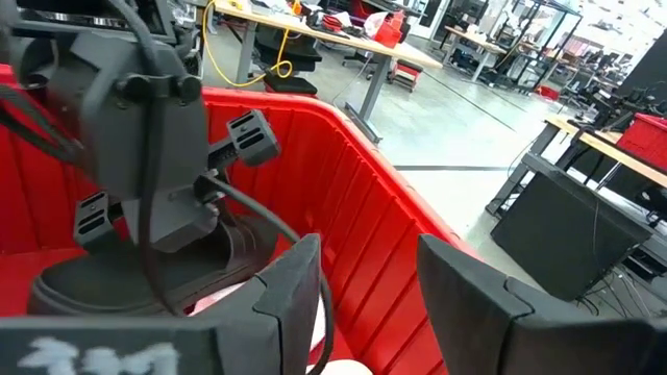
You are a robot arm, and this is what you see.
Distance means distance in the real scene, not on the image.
Question: So how far is the spot at pixel (344, 106) from the spot at pixel (104, 89)?
Answer: 317 cm

Question: How far is it from the spot at pixel (561, 283) over to the spot at pixel (497, 215)?
Answer: 67 cm

Question: Which object, the spot at pixel (93, 98) or the spot at pixel (33, 150), has more distance to the camera?
Answer: the spot at pixel (33, 150)

Question: What's farther from the viewpoint: the spot at pixel (621, 121) or the spot at pixel (104, 89)?
Answer: the spot at pixel (621, 121)

Question: Work out how far the spot at pixel (621, 121) is from the spot at pixel (33, 150).
Answer: 300 cm

Question: Estimate the camera's range to the spot at pixel (344, 106).
Answer: 322 cm

Question: What's the depth of the spot at pixel (497, 215) in this frame?
Answer: 255 cm

